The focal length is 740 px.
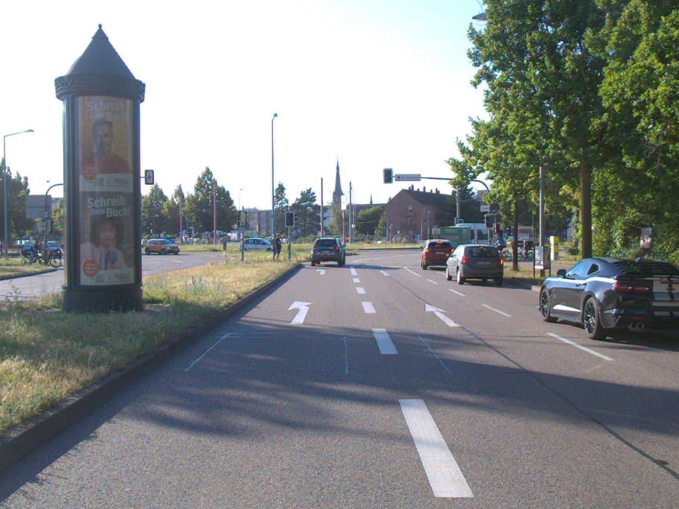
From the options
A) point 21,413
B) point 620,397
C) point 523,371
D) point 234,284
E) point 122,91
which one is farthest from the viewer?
point 234,284

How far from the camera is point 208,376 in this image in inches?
341

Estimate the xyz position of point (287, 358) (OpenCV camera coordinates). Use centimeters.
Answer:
(-69, 134, 1004)

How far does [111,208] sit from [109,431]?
8670mm

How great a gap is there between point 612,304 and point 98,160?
950cm

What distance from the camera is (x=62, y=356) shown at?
27.4ft

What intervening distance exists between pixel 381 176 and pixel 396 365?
41.3m

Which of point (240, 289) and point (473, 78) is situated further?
point (473, 78)

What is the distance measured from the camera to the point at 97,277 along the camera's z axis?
14.1m

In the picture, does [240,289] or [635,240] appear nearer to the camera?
[240,289]

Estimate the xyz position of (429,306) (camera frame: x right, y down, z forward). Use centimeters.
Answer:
(216, 119, 1797)

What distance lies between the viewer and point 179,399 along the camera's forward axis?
7.42 m

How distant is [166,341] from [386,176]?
134 ft

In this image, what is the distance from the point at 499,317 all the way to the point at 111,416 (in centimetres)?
1052

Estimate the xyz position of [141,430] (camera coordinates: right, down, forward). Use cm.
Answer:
(-165, 140, 621)

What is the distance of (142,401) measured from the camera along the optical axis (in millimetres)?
7294

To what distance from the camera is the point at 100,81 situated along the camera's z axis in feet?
45.4

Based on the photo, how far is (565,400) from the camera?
7.48m

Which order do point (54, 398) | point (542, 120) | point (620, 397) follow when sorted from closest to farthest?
point (54, 398) → point (620, 397) → point (542, 120)

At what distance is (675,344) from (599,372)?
354 cm

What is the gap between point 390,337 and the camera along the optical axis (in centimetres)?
1227

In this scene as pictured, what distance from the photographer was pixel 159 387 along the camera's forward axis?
8.01 meters
